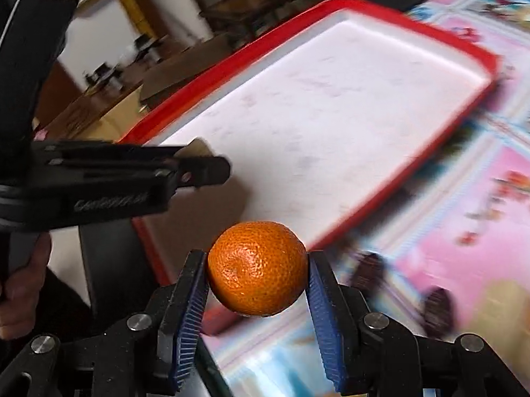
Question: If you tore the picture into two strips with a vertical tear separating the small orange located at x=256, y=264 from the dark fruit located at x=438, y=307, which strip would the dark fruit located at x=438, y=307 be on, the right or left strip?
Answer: Right.

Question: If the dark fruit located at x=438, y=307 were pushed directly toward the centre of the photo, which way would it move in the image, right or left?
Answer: Left.

